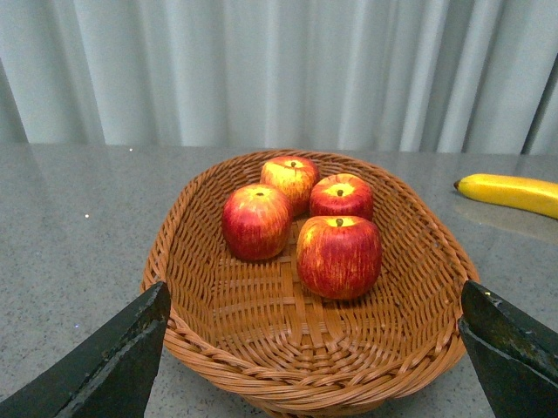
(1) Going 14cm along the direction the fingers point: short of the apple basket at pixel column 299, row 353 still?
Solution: No
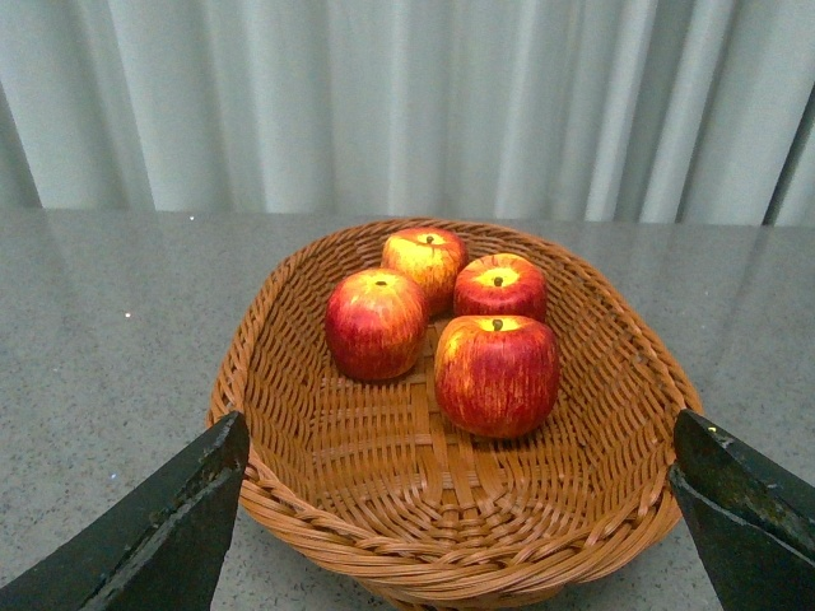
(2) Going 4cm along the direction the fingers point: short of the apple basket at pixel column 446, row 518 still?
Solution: Yes
